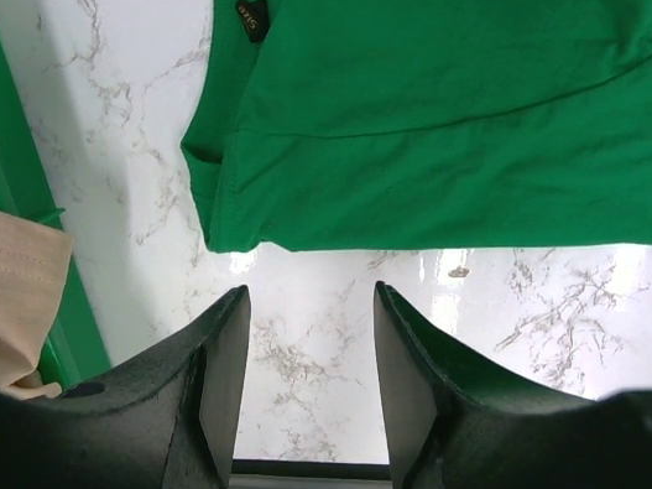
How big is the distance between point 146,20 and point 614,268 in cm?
27.2

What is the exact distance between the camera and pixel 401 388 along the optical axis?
0.10 m

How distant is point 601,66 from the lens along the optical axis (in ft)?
0.72

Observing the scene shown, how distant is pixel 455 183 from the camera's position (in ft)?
0.81

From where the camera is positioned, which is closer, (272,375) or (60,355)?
(60,355)

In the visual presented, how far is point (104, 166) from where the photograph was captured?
0.803 ft

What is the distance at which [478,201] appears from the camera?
250 millimetres

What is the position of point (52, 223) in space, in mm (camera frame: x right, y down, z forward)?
(-138, -11, 241)

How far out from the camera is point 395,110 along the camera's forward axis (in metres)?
0.23

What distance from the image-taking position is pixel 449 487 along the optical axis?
68 millimetres

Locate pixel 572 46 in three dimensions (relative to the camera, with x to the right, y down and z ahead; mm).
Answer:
(112, -90, 221)

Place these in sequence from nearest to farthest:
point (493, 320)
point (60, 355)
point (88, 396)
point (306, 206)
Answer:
point (88, 396) → point (60, 355) → point (306, 206) → point (493, 320)

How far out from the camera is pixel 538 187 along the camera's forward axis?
24.7 centimetres

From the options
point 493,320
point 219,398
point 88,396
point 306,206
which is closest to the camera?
point 88,396

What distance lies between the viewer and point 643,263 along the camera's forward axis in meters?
0.27

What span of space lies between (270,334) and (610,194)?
196 millimetres

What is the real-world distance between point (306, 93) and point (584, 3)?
12.9 cm

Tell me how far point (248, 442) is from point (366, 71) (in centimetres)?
23.5

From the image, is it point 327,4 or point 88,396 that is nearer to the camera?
point 88,396

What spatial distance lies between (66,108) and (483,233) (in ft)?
0.72

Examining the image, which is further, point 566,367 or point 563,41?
point 566,367

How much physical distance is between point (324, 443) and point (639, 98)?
0.26 meters

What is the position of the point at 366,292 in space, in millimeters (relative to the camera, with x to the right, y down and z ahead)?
(23, 27, 272)
